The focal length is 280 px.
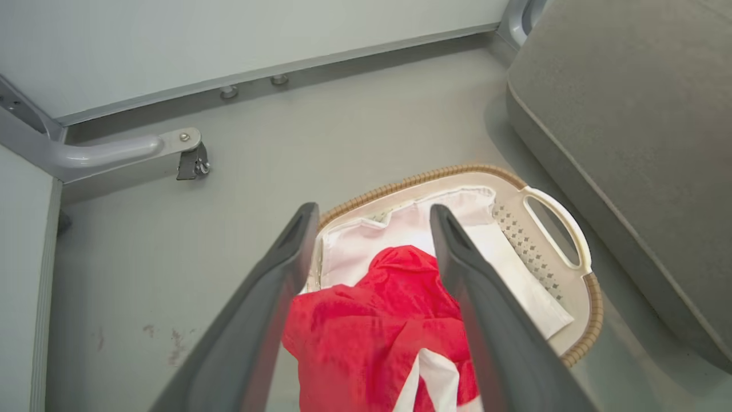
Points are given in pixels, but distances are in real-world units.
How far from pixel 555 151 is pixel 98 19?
2.339 ft

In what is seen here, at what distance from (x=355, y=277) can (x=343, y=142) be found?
0.291m

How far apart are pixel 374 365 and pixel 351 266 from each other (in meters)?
0.144

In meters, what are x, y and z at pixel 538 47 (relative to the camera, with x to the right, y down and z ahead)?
(0.264, -0.228, 0.418)

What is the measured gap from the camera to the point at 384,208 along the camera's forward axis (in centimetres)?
35.0

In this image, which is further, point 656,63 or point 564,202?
point 564,202

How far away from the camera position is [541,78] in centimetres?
42.2

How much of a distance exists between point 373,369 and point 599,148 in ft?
1.323

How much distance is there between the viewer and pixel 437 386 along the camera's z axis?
8.95 inches

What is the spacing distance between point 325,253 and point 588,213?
420mm

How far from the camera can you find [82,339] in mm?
363

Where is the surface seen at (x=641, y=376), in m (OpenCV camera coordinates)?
(0.407, 0.269, 0.380)

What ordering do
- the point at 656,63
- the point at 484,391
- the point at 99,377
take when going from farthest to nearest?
the point at 99,377 → the point at 656,63 → the point at 484,391

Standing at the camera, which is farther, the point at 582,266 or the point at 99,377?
the point at 99,377

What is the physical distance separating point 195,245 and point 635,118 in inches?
24.99

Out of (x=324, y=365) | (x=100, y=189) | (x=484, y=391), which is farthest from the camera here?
(x=100, y=189)

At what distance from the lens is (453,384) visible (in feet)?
0.741

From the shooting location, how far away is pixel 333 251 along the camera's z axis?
324mm

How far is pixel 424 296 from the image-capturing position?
35.6 centimetres

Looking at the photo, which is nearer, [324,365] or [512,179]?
[324,365]

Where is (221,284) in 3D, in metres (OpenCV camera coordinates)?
(-0.220, 0.135, 0.413)

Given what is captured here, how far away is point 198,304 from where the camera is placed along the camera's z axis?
398 mm

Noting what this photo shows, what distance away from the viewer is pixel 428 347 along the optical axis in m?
0.241
